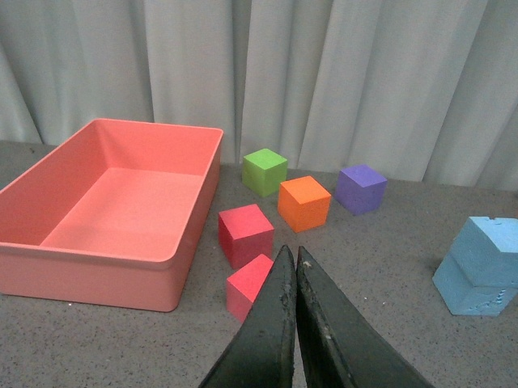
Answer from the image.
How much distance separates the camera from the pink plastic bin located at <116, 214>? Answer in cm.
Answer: roughly 53.3 cm
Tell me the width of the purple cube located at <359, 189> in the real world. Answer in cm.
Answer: roughly 9.0 cm
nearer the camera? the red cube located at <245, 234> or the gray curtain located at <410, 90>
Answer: the red cube
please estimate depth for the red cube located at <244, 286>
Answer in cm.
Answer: roughly 35.6 cm
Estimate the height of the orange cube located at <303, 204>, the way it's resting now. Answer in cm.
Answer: roughly 6.3 cm
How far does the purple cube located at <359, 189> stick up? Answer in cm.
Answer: roughly 6.3 cm
